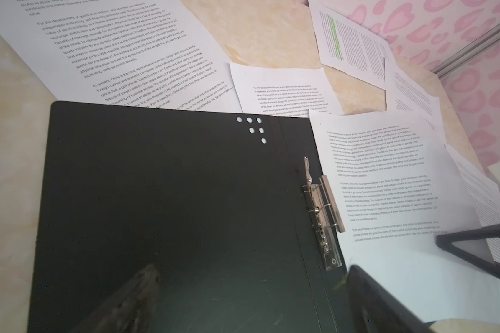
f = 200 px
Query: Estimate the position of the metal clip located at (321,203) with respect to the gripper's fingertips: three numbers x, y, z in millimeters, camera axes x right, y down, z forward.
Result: (96, 0, 172)
